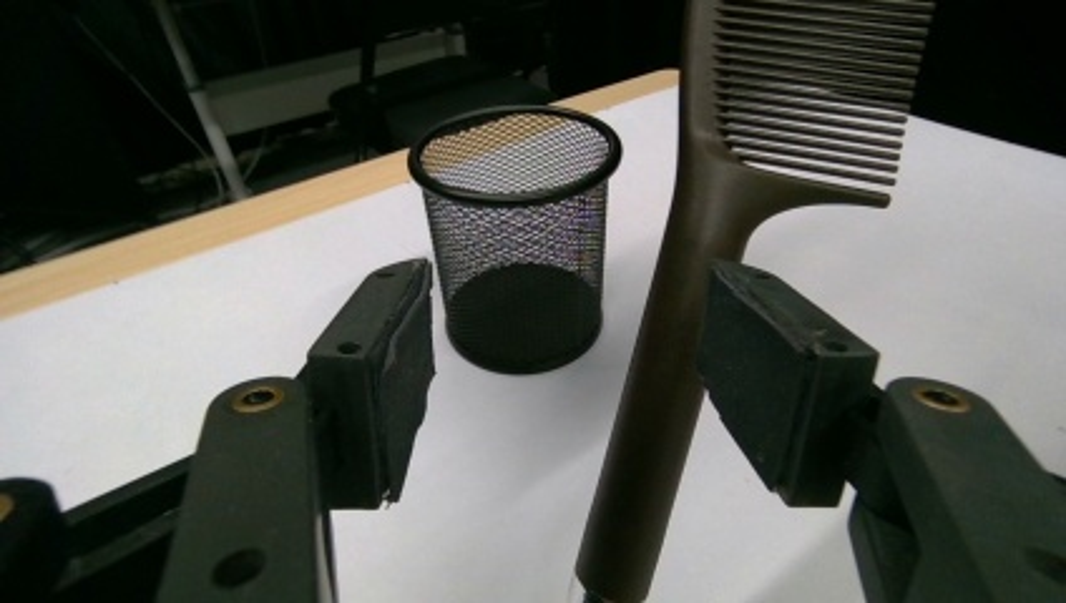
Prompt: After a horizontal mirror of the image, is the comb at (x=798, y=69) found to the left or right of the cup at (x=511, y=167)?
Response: Left

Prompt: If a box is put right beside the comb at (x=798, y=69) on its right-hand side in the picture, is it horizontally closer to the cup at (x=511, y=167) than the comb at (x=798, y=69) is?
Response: No

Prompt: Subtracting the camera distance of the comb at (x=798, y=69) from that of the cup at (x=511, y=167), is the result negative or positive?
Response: Positive

